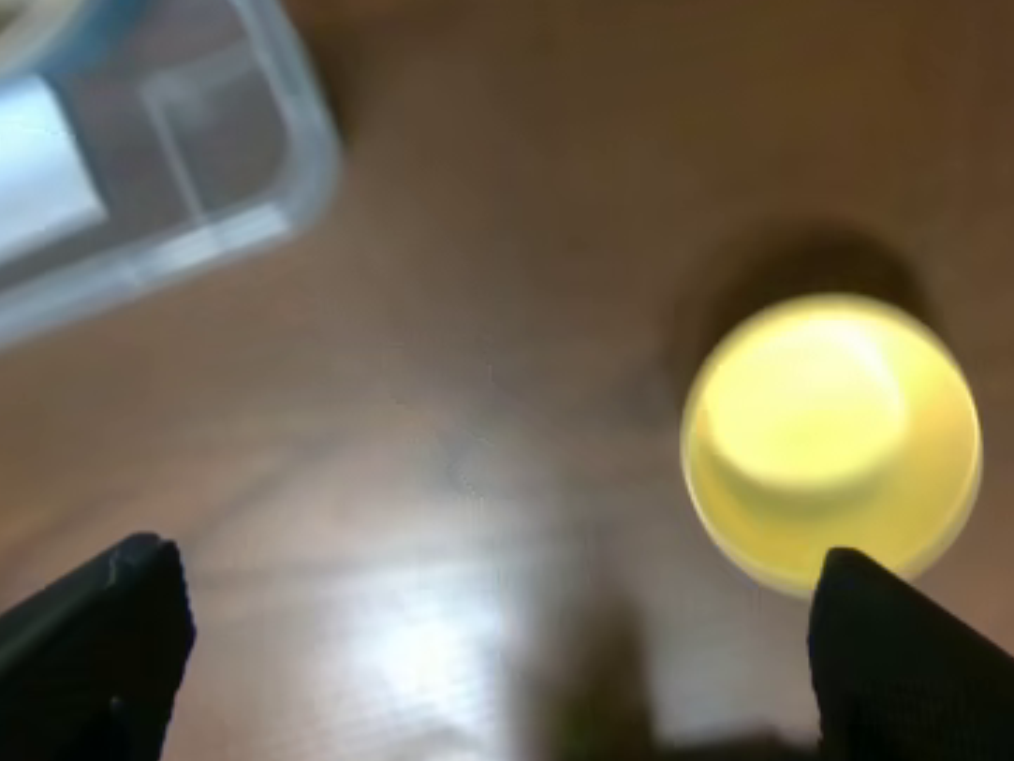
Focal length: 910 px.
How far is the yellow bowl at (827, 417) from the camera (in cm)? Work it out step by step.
Physical size ~ 12.3 cm
Opposite edges: (683, 468), (976, 414)
Apparent size = sqrt((976 - 683)**2 + (468 - 414)**2) = 298 px
Depth = focal length * physical size / apparent size = 910 * 12.3 / 298 = 37.6 cm
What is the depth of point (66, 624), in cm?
7.8
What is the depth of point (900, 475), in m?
0.40
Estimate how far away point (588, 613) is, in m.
0.43
